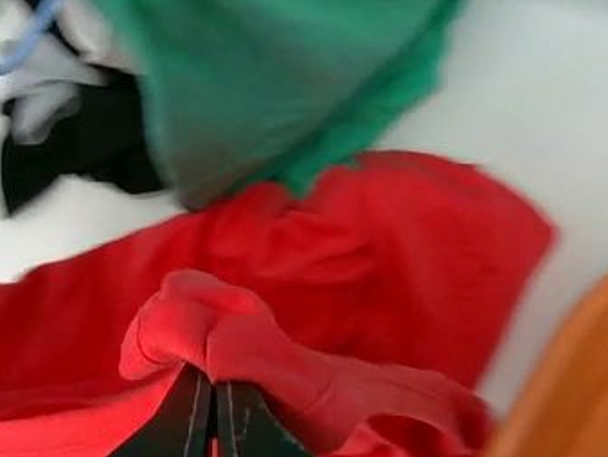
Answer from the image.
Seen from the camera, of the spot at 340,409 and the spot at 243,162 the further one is the spot at 243,162.
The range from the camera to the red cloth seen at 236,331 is 131 millimetres.
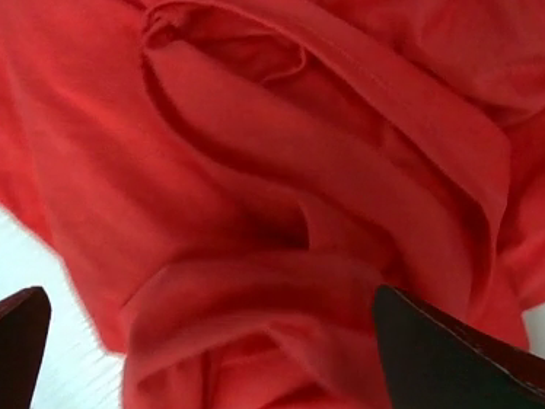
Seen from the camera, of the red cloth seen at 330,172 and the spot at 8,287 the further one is the spot at 8,287.
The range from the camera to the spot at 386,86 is 208 millimetres.
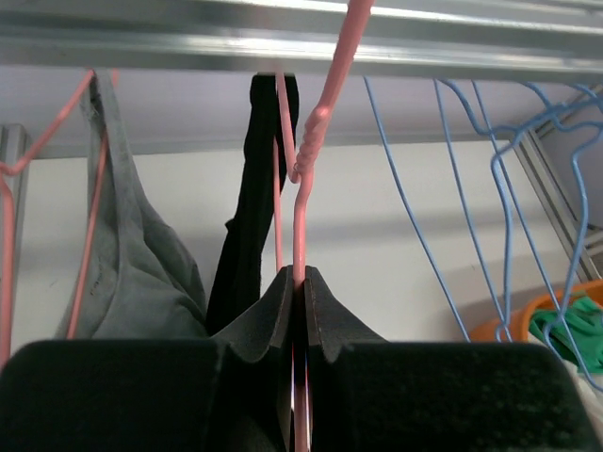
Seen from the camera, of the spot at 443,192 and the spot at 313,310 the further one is the spot at 443,192.
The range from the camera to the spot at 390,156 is 756 millimetres.
